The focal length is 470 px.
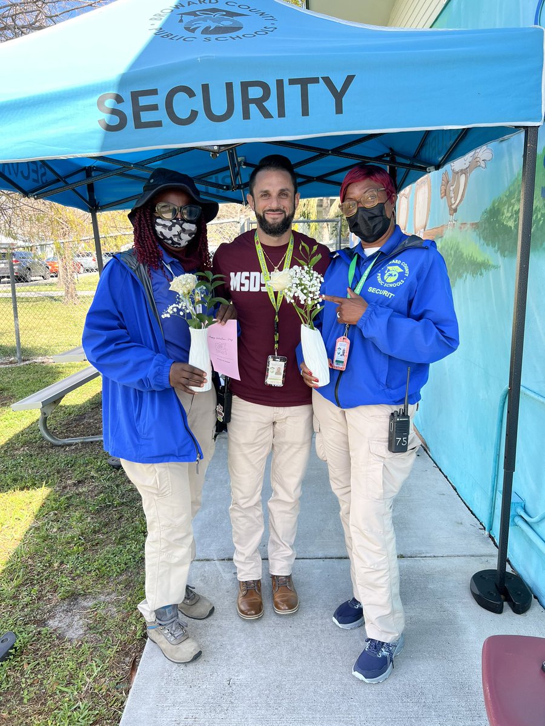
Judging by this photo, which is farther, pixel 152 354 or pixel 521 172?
pixel 521 172

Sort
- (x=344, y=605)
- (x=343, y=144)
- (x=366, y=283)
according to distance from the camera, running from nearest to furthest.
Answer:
(x=366, y=283) → (x=344, y=605) → (x=343, y=144)

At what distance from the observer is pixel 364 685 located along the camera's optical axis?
7.11 feet

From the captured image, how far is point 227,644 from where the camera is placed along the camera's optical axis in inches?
95.3

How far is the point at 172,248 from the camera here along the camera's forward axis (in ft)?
7.70

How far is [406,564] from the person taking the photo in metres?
3.00

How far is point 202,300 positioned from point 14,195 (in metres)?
8.15

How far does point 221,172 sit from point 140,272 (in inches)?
91.2

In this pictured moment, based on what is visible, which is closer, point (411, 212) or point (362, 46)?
point (362, 46)

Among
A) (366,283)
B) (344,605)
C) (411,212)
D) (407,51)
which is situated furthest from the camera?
(411,212)

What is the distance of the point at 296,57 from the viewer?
1833 mm

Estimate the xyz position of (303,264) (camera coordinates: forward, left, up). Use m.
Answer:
(2.19, -0.14, 0.46)

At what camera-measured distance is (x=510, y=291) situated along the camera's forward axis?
2891mm

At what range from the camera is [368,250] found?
226 centimetres

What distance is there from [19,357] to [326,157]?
7574 millimetres

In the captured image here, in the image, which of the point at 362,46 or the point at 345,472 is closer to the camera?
the point at 362,46

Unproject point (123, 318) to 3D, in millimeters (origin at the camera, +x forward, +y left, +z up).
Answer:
(2209, 698, 208)

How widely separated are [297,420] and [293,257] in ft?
2.87

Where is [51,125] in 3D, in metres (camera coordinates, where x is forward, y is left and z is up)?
(1.90, 0.89, 0.95)

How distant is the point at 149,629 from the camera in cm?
244

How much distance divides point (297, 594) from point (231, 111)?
2.53 meters

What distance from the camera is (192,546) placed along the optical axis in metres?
2.62

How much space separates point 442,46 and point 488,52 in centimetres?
18
